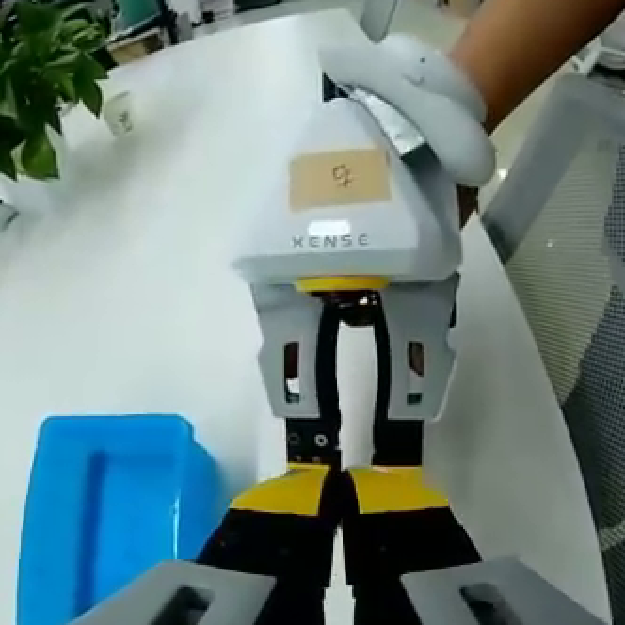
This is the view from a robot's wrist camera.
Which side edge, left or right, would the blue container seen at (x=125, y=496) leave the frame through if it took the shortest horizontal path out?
left
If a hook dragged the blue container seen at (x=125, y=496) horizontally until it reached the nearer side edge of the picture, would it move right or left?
left
